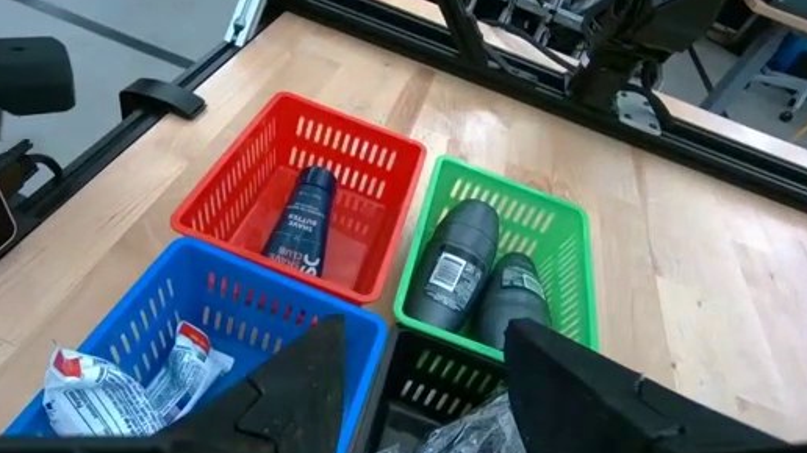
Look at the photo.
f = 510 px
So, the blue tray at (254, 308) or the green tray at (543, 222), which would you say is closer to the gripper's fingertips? The blue tray
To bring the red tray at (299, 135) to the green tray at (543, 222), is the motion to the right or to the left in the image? Right
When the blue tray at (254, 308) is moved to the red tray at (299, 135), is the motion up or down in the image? Up
